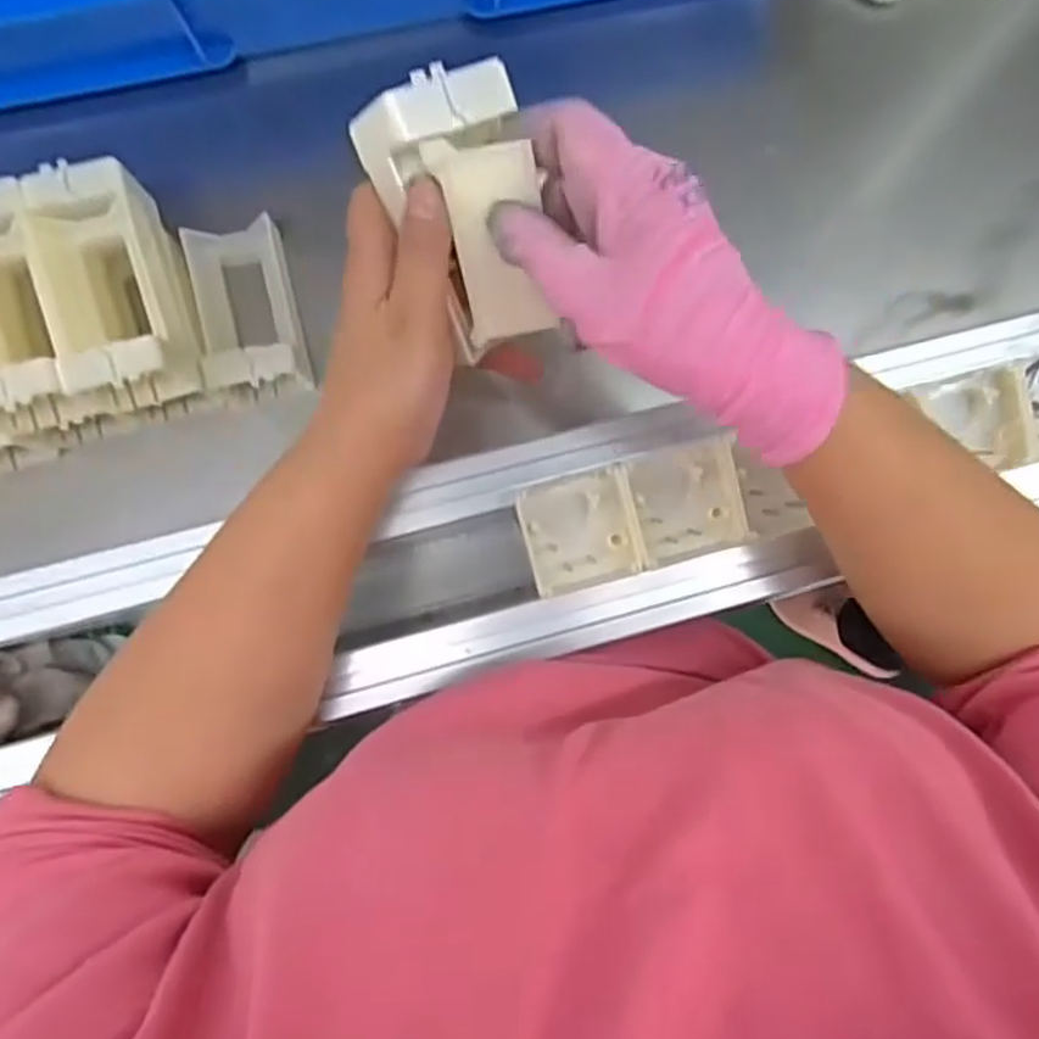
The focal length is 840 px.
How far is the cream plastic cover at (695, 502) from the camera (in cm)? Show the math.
Endpoints: (674, 445), (698, 556)
Real size ≈ 5.4 cm
Size in the image = √((698 − 674)² + (556 − 445)²) = 114 px
Distance from the camera = focal length × real size ÷ size in the image = 840 × 5.4 ÷ 114 = 39.8 cm
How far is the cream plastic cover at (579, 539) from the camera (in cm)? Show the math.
Endpoints: (525, 547), (636, 517)
Real size ≈ 5.4 cm
Size in the image = √((636 − 525)² + (547 − 517)²) = 115 px
Distance from the camera = focal length × real size ÷ size in the image = 840 × 5.4 ÷ 115 = 39.4 cm
